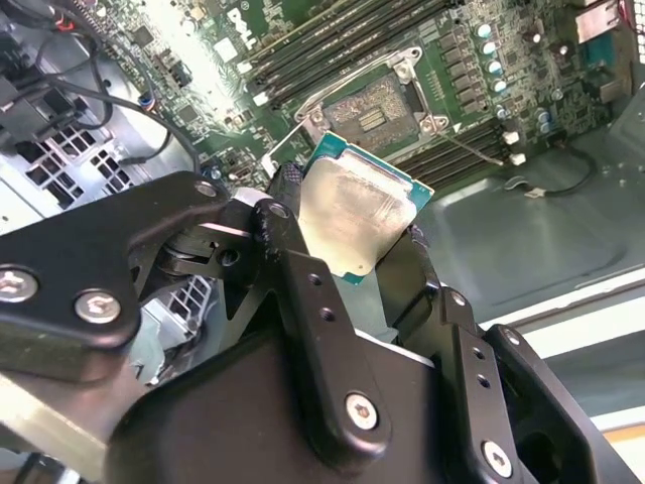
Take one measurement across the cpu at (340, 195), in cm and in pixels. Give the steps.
Real span ~ 4.2 cm
Opposite edges: (306, 166), (395, 242)
Span in the image = sqrt((395 - 306)**2 + (242 - 166)**2) = 117 px
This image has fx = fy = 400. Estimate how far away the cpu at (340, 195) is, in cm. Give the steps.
Distance = focal length * real span / span in the image = 400 * 4.2 / 117 = 14.4 cm
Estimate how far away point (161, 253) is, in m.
0.100
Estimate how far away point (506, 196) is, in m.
0.312
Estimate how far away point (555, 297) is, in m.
0.214
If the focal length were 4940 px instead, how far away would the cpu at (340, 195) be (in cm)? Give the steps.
Distance = focal length * real span / span in the image = 4940 * 4.2 / 117 = 177.3 cm
